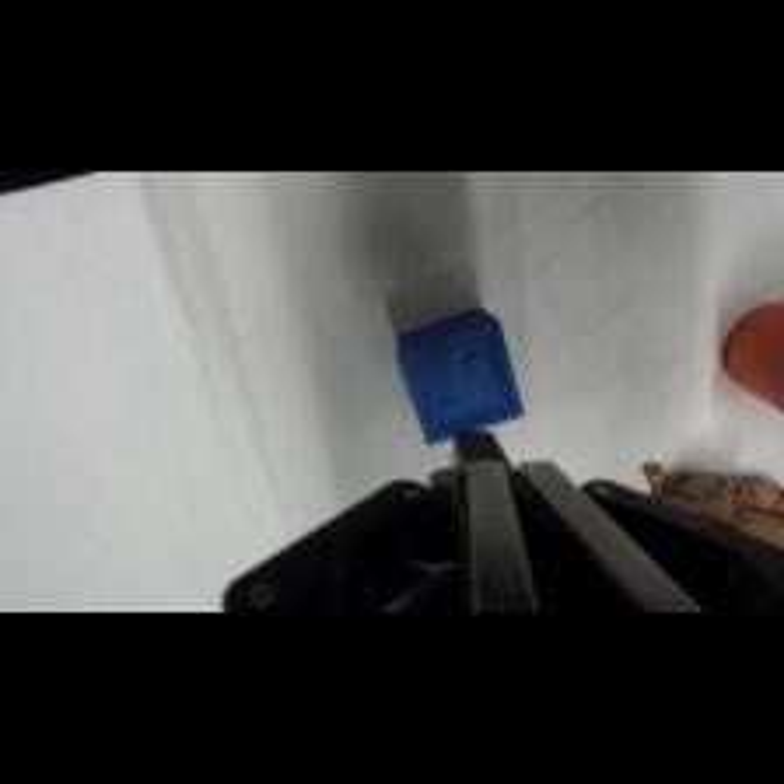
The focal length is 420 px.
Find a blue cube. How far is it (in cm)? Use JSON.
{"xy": [460, 372], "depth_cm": 22.3}
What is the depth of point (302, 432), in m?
0.284
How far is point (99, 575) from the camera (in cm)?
31.5
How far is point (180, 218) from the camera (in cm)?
24.3
